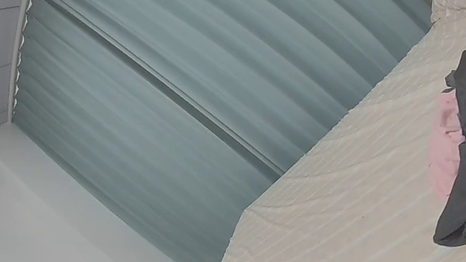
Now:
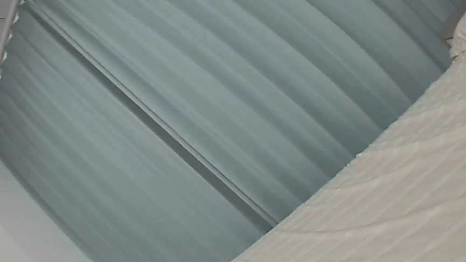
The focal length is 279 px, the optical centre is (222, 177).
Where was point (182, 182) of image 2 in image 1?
[199, 141]
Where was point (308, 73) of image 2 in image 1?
[306, 39]
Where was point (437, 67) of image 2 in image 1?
[421, 29]
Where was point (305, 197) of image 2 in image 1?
[307, 148]
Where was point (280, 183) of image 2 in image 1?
[285, 137]
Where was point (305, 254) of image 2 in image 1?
[303, 193]
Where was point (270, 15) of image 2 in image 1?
out of view
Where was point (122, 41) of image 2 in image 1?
[135, 19]
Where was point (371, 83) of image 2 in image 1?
[362, 46]
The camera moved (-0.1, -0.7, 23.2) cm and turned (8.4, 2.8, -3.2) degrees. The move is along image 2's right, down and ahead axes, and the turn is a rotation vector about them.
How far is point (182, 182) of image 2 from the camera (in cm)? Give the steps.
Match in image 1: (199, 141)
Lens distortion: small
With the camera's turn undone = (199, 141) rotated by (-8.4, -2.8, 3.2) degrees = (186, 180)
Disparity in x = 186 - 182 = 4 px, too small to triangulate
Depth by eye ~ 174.5 cm
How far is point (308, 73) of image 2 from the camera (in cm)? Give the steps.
Match in image 1: (306, 39)
Lens distortion: too large to triangulate
Depth by eye ~ 128.9 cm
